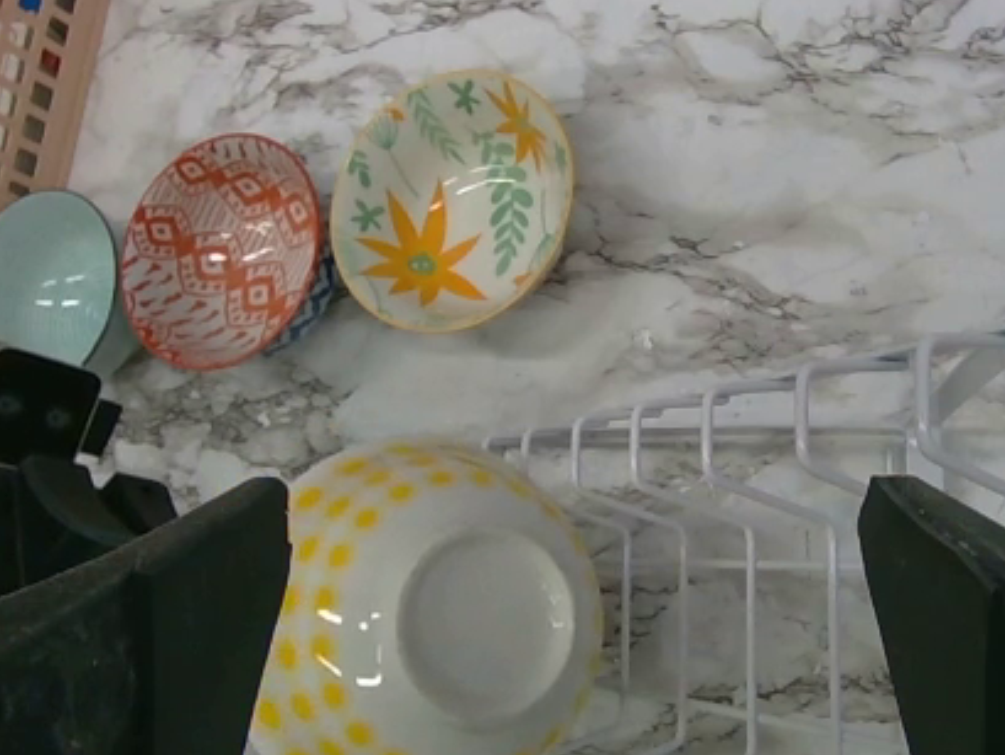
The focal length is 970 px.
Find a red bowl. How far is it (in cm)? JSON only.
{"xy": [224, 239], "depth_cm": 50.9}
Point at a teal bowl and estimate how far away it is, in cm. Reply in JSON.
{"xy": [38, 276], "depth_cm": 52.3}
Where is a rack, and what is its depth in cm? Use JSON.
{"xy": [716, 498], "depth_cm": 42.2}
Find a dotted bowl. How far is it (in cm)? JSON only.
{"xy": [436, 640], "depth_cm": 25.2}
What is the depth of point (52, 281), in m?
0.523
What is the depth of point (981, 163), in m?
0.410
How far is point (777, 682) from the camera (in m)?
0.399
